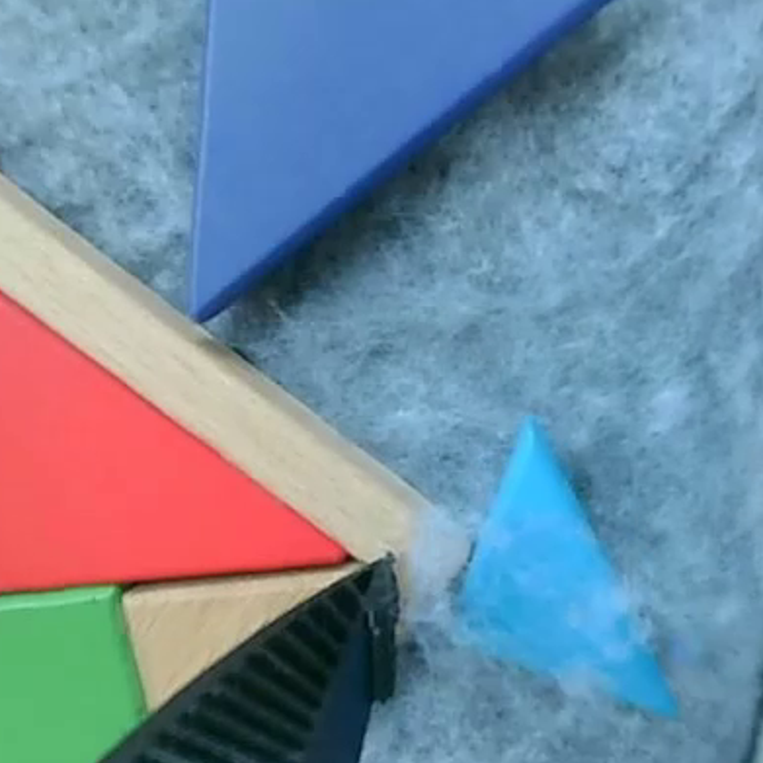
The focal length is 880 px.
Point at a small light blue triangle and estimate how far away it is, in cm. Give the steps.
Position in the image: (551, 562)
Opposite edges: (468, 641), (609, 561)
Span in the image = √((609 − 468)² + (641 − 561)²) = 162 px
True span ≈ 2.3 cm
Depth = focal length × true span ÷ span in the image = 880 × 2.3 ÷ 162 = 12.5 cm
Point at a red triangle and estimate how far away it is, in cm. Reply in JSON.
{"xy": [30, 426], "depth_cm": 11.6}
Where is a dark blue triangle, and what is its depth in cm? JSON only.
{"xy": [361, 96], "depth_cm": 10.2}
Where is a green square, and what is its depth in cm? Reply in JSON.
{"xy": [8, 691], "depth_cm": 12.7}
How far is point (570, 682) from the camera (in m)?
0.133
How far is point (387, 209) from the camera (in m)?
0.116
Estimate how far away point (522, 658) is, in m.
0.123
